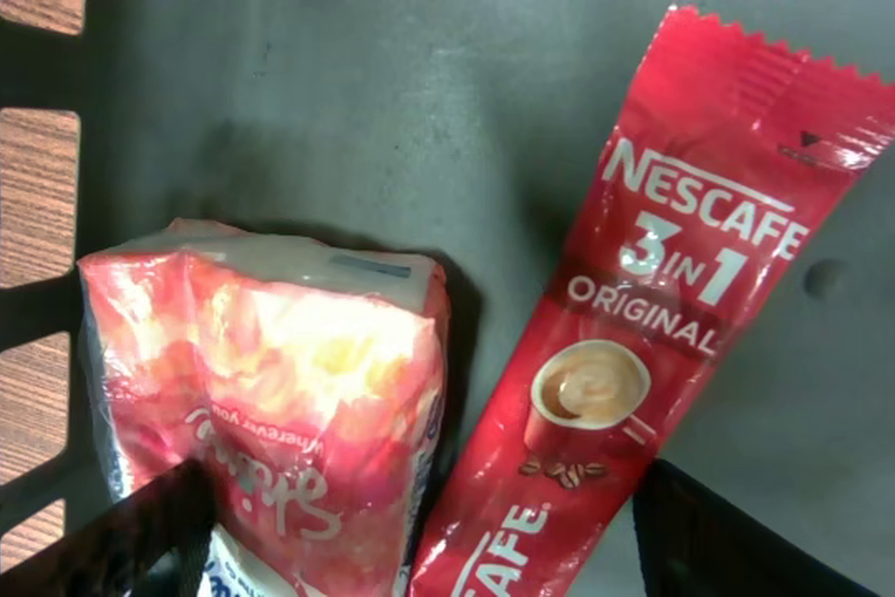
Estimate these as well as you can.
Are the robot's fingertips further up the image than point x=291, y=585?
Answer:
Yes.
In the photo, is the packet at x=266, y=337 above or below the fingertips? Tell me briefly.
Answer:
The packet at x=266, y=337 appears above the fingertips in the photo.
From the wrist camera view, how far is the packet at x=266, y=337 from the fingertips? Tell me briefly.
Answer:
The packet at x=266, y=337 lies roughly 3.9 cm from the fingertips.
